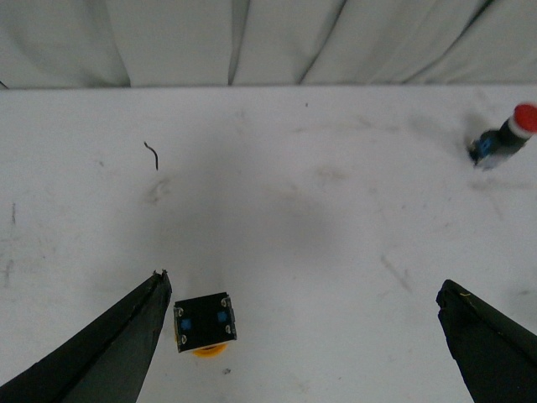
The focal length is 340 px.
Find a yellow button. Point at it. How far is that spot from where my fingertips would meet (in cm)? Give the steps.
Where the fingertips would meet: at (298, 276), depth ≈ 10.2 cm
Yellow button: at (203, 322), depth ≈ 20.4 cm
Ahead = object depth − fingertip depth = 20.4 − 10.2 = 10.2 cm
Right of the fingertips ≈ -4.9 cm
Down from the fingertips ≈ 5.0 cm
Straight-line distance = √(ahead² + right² + down²) = √(10.2² + (-4.9)² + 5.0²) = 12.4 cm
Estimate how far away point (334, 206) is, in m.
0.339
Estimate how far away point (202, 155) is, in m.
0.340
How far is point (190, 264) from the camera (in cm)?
28.9
